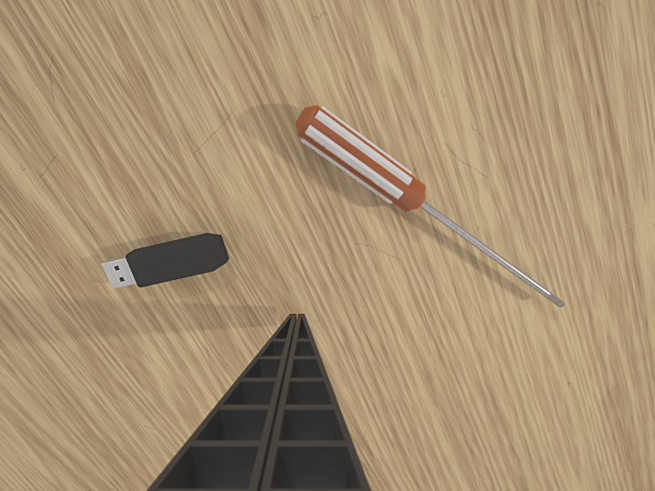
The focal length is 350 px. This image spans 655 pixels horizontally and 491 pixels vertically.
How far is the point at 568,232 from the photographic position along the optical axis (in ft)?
0.514

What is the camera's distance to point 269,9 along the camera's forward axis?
0.416 feet

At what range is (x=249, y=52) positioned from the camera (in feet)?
0.430

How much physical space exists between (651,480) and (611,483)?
24mm

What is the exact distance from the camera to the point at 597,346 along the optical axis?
0.176m

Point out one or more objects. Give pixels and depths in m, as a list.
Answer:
- screwdriver (385, 176): 0.133 m
- plug (167, 261): 0.146 m

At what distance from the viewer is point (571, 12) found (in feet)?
0.427

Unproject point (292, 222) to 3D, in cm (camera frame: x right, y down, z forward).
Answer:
(-1.5, -1.0, 15.1)

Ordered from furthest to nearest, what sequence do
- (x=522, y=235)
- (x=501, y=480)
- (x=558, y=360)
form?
(x=501, y=480), (x=558, y=360), (x=522, y=235)

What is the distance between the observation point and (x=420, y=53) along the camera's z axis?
133 millimetres

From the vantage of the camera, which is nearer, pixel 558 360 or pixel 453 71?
pixel 453 71

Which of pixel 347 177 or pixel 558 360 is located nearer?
pixel 347 177

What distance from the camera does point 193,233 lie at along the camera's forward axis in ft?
0.497

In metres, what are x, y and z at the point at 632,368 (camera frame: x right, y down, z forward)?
(0.157, 0.064, 0.181)

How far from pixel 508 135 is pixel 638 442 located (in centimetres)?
19.2

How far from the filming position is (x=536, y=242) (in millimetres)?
158

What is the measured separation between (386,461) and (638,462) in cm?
14.6

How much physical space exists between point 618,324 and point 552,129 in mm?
104
